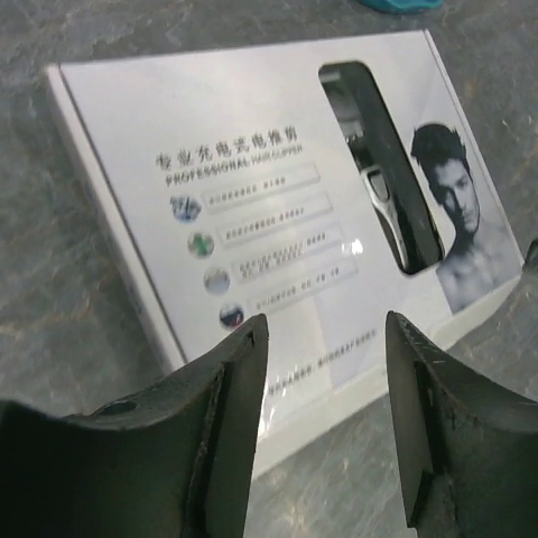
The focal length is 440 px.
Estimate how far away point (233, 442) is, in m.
0.096
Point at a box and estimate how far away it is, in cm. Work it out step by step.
Location: (304, 184)
Edge pixels: (231, 50), (378, 397)
Size in pixels = √((378 - 231)² + (397 - 50)²) = 377 px
Physical size ≈ 22.9 cm
Depth = focal length · physical size / size in pixels = 440 · 22.9 / 377 = 26.7 cm
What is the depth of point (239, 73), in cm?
25.4
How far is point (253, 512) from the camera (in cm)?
27.4
